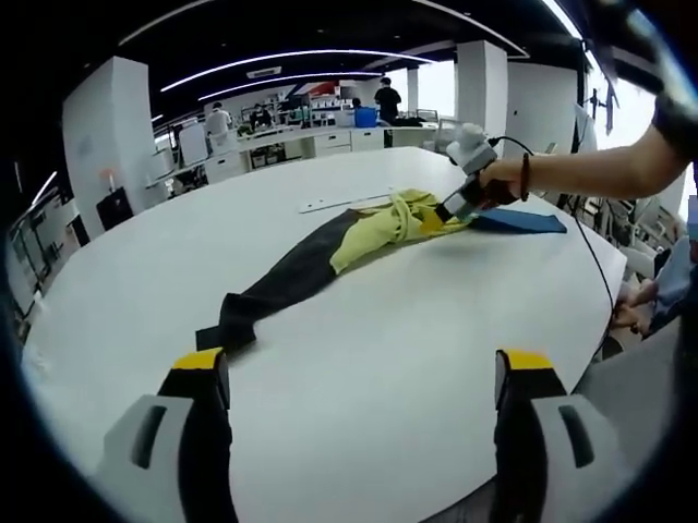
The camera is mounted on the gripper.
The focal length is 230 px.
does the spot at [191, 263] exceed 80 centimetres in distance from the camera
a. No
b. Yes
a
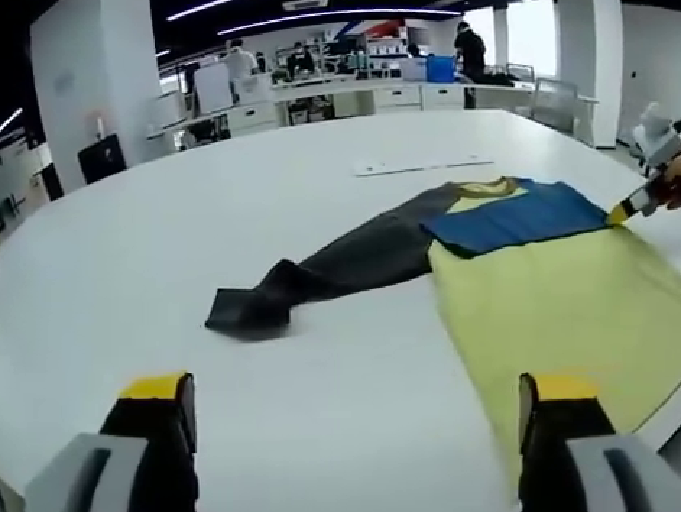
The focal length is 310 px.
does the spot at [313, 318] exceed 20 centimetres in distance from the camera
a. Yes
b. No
a
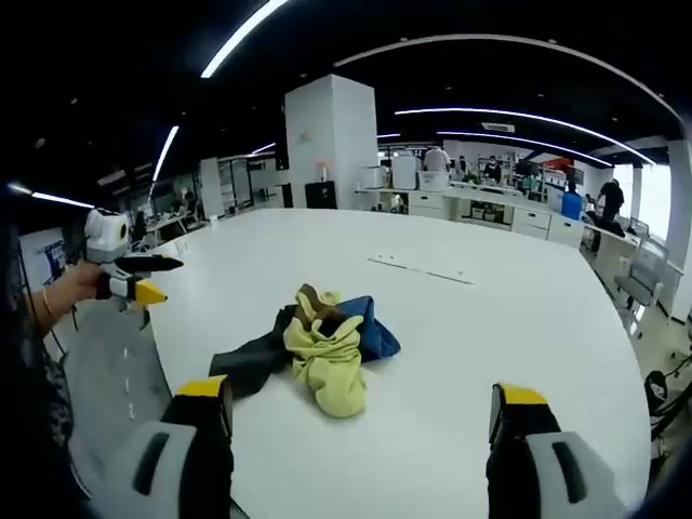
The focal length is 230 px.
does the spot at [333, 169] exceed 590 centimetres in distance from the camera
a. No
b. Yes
a
